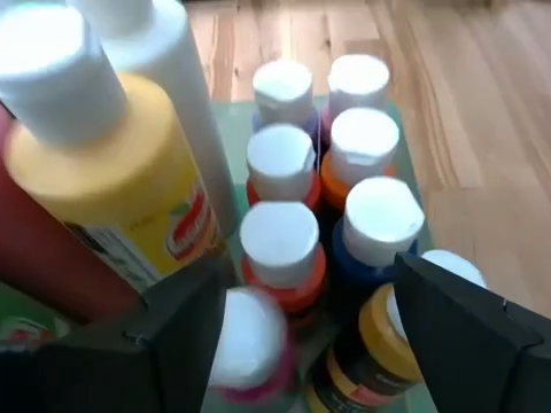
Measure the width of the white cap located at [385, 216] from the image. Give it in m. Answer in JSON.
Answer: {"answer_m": 0.026}
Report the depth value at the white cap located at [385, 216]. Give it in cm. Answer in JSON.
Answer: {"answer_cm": 12.7}
